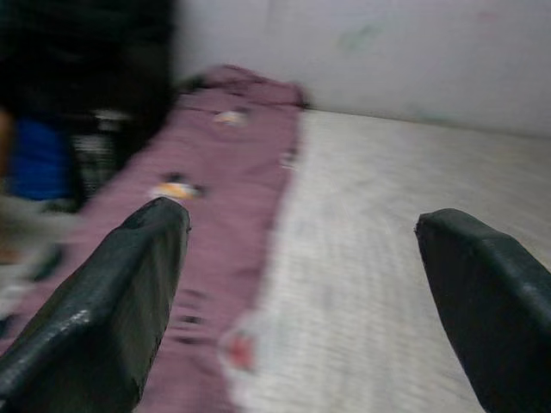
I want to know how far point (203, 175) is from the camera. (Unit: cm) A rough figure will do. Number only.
88

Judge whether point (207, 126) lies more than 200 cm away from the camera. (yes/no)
no

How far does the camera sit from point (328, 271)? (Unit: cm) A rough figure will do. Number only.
66

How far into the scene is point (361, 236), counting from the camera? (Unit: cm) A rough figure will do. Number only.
76

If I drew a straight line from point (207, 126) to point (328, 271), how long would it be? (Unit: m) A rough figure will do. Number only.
0.65

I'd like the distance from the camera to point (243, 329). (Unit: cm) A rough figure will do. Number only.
51

